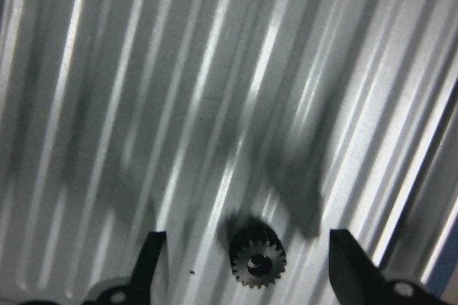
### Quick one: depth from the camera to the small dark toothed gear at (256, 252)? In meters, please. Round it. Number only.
0.15

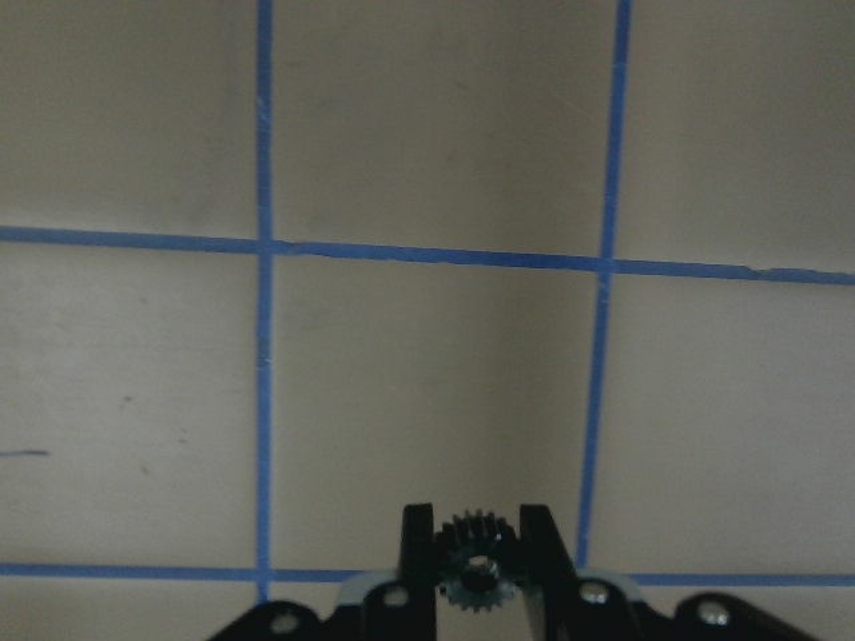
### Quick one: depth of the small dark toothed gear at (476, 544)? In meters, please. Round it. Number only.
0.14

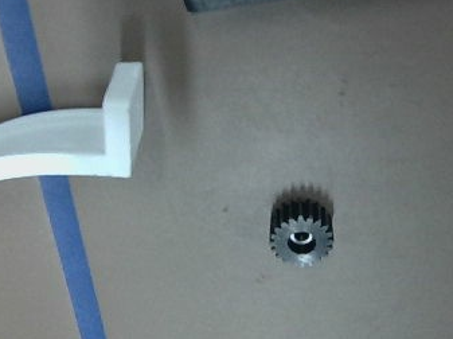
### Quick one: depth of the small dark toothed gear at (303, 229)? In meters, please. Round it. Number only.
0.20

